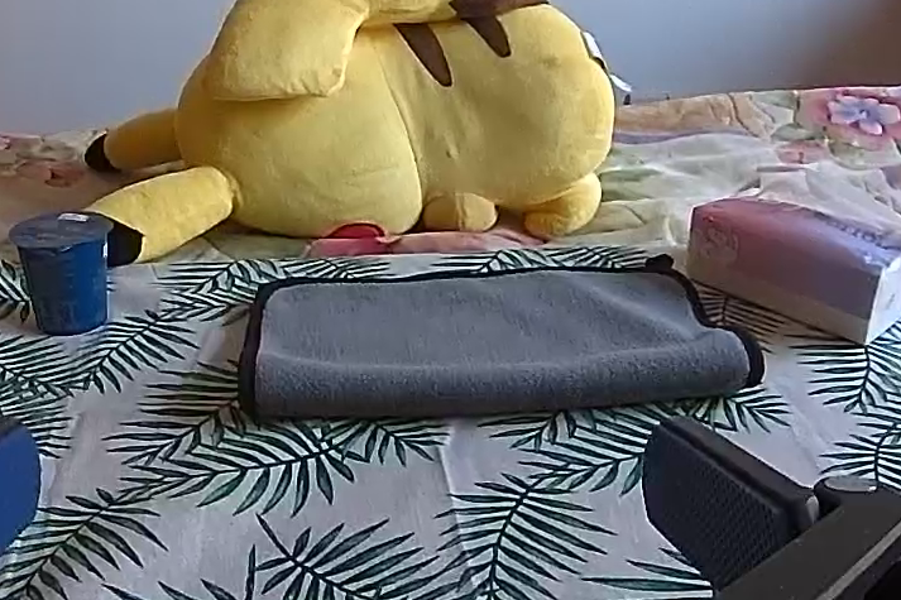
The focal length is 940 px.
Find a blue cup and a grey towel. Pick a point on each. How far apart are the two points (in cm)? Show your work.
Blue cup: pixel (62, 276), depth ≈ 58.3 cm
Grey towel: pixel (498, 345), depth ≈ 55.5 cm
Offset across the image ≈ 27.5 cm
Depth offset = 58.3 - 55.5 = 2.8 cm
Straight-line distance = √(offset across the image² + depth offset²) = √(27.5² + 2.8²) = 27.6 cm
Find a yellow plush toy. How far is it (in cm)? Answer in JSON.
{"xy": [403, 124], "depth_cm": 80.2}
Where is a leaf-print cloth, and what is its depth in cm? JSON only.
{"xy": [315, 547], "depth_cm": 39.6}
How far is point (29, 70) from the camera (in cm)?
184.6
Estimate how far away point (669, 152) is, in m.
1.006
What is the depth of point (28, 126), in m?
1.887
